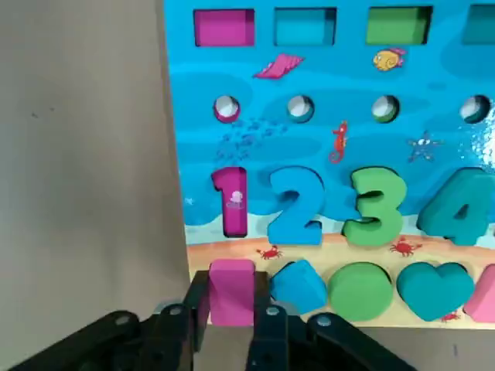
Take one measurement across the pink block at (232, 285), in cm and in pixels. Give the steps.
Actual span ≈ 3.6 cm
Endpoints: (232, 259), (232, 325)
Span in pixels = 325 − 259 = 66 px
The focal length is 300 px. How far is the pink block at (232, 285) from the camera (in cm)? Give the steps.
Distance = focal length × actual span / span in pixels = 300 × 3.6 / 66 = 16.4 cm
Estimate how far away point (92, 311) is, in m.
0.182
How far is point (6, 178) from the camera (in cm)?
15.3
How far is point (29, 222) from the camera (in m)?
0.162
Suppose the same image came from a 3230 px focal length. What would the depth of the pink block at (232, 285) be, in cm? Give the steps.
Distance = focal length × actual span / span in pixels = 3230 × 3.6 / 66 = 176.2 cm
